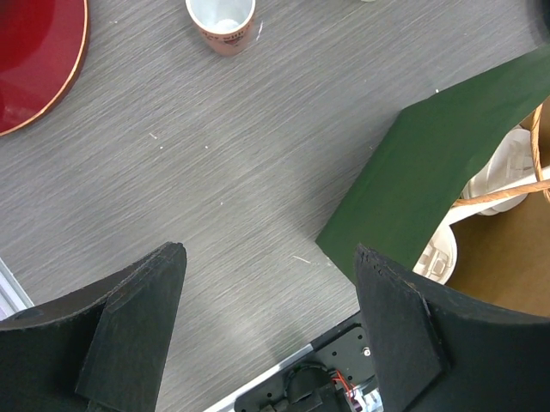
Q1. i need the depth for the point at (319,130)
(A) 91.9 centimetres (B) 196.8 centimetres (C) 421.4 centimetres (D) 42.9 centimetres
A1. (D)

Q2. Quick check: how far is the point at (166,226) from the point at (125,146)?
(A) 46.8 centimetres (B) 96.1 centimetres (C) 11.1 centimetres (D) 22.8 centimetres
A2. (C)

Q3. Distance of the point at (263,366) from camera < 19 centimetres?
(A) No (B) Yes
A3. (A)

